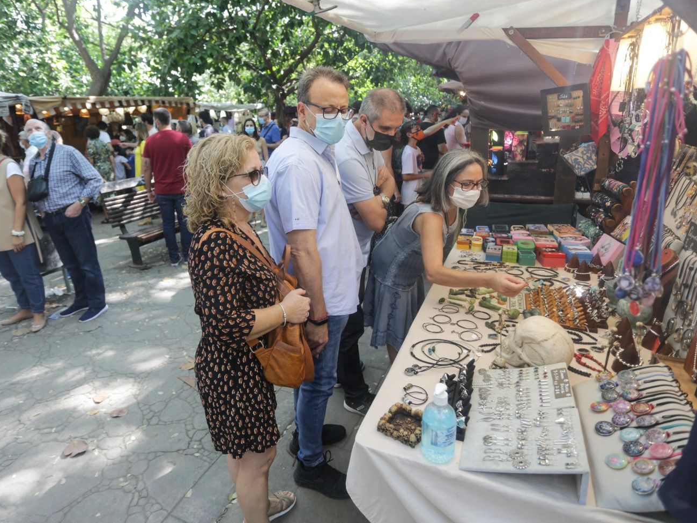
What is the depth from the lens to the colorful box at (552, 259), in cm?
299.6
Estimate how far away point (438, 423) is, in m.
1.327
